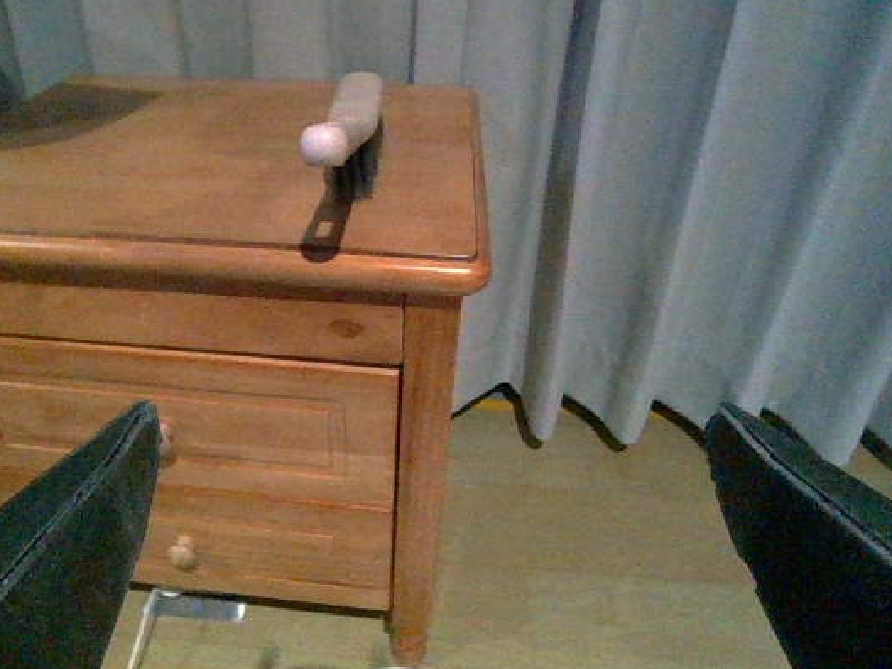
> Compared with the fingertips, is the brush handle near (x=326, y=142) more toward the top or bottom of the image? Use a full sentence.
The brush handle near (x=326, y=142) is closer to the top edge than the fingertips.
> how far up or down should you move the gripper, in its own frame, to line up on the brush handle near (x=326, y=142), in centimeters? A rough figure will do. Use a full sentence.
The gripper's vertical error to the brush handle near (x=326, y=142), expressed in its own frame, is 6 centimeters down.
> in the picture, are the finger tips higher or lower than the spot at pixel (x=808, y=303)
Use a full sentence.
In the picture, the finger tips appear lower than the spot at pixel (x=808, y=303).
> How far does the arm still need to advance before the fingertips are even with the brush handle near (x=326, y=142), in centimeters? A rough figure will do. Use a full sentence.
The fingertips would draw level with the brush handle near (x=326, y=142) after a forward move of 30 centimeters.
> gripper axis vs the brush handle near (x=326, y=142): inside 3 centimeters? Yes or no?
no
